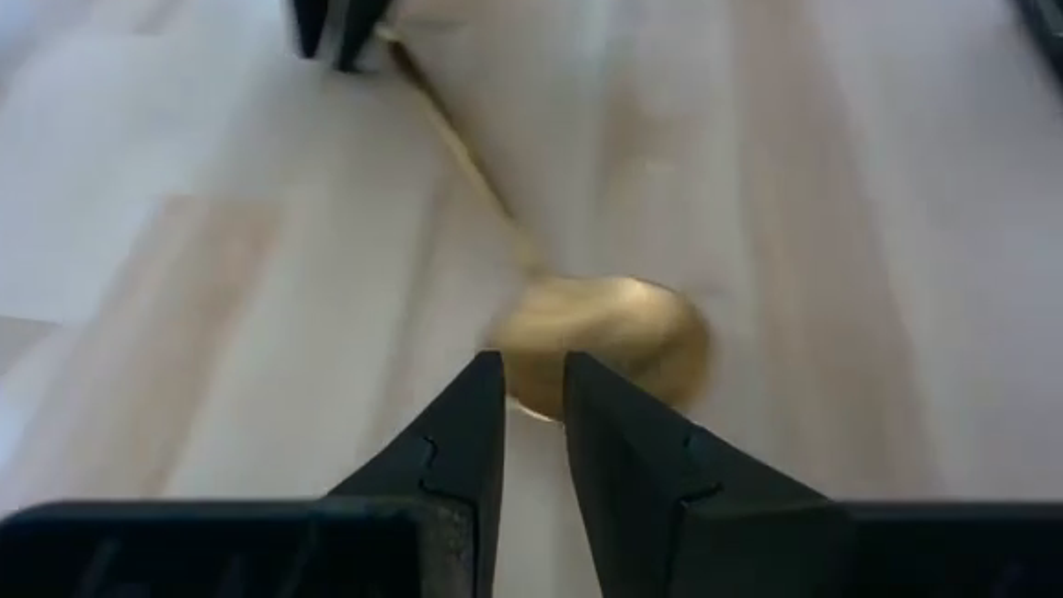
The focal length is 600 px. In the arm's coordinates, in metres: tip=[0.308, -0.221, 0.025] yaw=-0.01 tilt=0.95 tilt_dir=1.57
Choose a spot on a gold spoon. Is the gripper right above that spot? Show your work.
Gold spoon: at (618, 319)
Going straight down, the gripper lands at: (526, 440)
Error right in the image ≈ 0.020 m
Error up in the image ≈ 0.018 m
Image right, in the arm's axes = (cos(yaw), sin(yaw)) = (cos(-0.01), sin(-0.01)) = (1.000, -0.010)
Image up, in the arm's axes = (-sin(yaw), cos(yaw)) = (0.010, 1.000)
Move = error right · image right + error up · image up = 0.020 · (1.000, -0.010) + 0.018 · (0.010, 1.000) = (0.020, 0.018) m
Goal = tip + move = (0.308, -0.221) + (0.020, 0.018) = (0.328, -0.203) m
Distance to move = √(0.020² + 0.018²) = 0.027 m
Lined up (within 0.02 m)? 0.027 ≥ 0.02, so no
